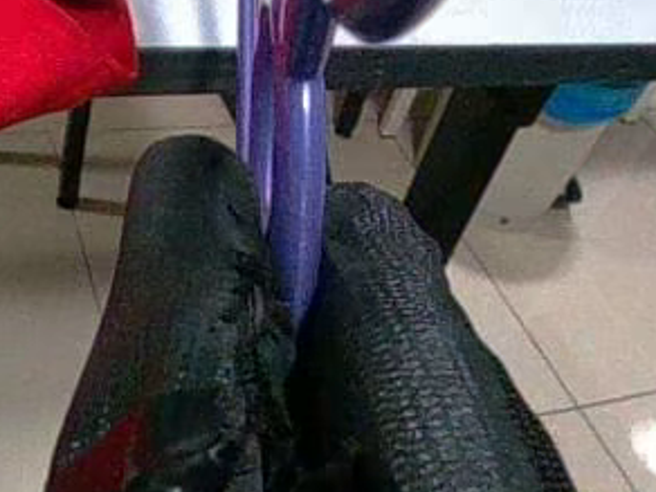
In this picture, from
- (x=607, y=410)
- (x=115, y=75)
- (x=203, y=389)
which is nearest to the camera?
(x=203, y=389)

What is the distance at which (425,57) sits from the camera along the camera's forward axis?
11.17 inches

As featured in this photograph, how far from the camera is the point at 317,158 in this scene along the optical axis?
83mm

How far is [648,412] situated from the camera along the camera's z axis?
1.183m

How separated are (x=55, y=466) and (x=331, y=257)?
0.029 meters

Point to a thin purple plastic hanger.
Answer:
(266, 10)

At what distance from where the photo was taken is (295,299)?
7.6 cm

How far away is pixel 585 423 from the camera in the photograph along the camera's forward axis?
1144 mm

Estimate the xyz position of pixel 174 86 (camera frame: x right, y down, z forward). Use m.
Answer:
(-0.043, -0.045, 0.249)

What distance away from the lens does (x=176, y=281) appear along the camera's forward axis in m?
0.066

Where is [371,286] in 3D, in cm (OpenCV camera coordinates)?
(0.3, 0.3, 7.4)

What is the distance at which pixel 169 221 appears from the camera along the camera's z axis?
7.3 centimetres

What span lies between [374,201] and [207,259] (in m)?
0.022

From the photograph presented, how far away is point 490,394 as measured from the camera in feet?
0.216

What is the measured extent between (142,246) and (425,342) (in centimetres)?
2.3

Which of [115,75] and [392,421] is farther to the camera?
[115,75]

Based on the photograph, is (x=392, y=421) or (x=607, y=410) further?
(x=607, y=410)

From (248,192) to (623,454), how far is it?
112.8 cm
